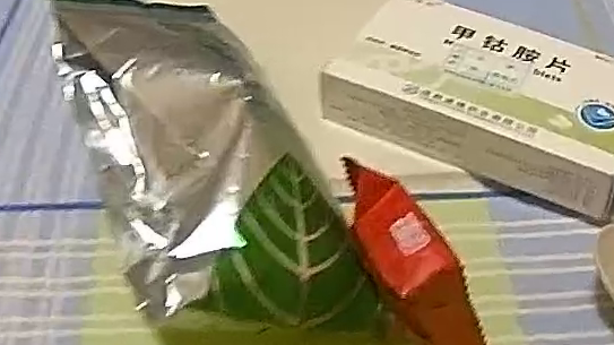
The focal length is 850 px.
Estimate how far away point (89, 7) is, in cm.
31.6
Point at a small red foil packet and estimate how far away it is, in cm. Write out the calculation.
Pixel: (420, 275)
Edges: (376, 285), (448, 241)
Span in the image = sqrt((448 - 376)^2 + (285 - 241)^2) = 84 px
Actual span: about 2.6 cm
Depth = focal length * actual span / span in the image = 850 * 2.6 / 84 = 26.3 cm
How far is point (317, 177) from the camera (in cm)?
28.3
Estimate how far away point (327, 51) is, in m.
0.378
